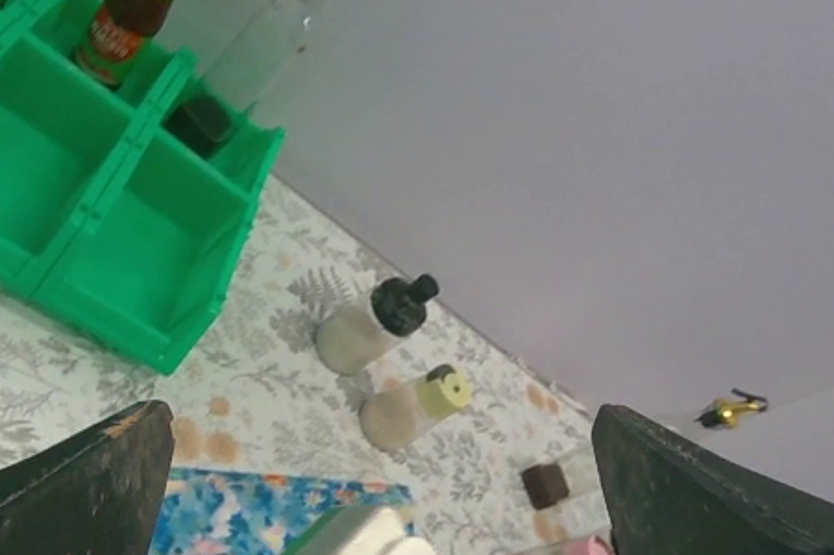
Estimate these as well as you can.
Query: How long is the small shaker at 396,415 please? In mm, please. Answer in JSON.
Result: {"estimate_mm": 120}
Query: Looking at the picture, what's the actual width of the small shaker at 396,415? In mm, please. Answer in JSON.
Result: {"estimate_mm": 50}
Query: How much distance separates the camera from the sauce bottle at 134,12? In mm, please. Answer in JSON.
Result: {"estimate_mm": 639}
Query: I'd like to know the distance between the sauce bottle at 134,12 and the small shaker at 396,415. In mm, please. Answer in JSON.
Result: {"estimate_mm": 445}
